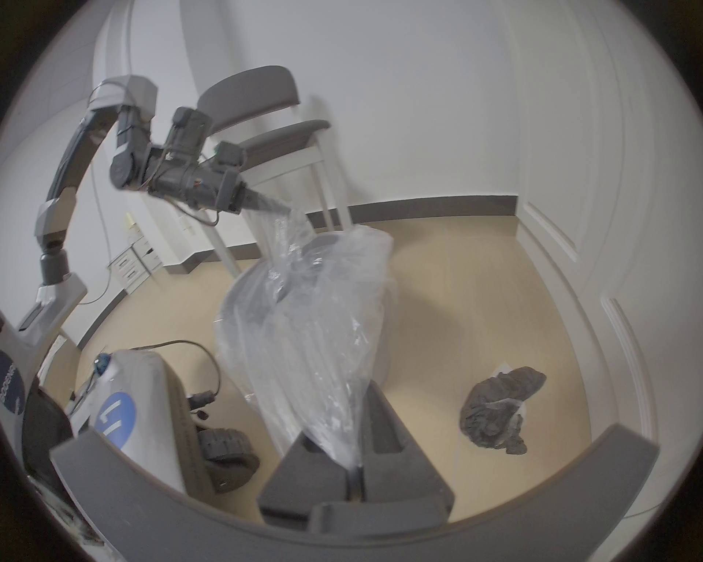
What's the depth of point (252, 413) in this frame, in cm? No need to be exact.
32
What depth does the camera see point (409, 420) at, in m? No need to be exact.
0.26
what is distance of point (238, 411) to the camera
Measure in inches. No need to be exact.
13
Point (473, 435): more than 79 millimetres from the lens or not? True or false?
true
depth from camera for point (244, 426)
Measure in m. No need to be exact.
0.30
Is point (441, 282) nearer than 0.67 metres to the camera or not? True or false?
true
